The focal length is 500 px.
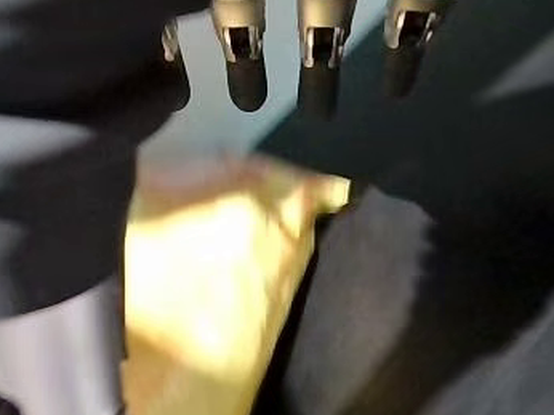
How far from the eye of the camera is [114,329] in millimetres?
91

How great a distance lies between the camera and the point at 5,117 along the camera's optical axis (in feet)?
0.184

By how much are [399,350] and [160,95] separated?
155 mm

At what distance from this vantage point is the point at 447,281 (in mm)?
192

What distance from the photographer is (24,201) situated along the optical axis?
63 millimetres

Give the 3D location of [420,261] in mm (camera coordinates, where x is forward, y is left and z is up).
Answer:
(206, -57, -22)

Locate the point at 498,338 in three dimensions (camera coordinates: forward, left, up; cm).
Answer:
(16.7, -7.1, -4.2)

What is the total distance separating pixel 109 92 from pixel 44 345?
0.046 meters

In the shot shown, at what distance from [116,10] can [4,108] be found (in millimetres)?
17

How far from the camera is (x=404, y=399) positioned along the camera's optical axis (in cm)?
18.0

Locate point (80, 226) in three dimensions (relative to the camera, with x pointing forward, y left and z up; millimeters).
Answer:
(72, 29, -3)

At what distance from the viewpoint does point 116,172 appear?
6.9cm

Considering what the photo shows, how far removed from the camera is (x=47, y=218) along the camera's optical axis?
6.7 centimetres

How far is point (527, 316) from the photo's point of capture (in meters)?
0.165

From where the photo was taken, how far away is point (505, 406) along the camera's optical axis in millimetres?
155
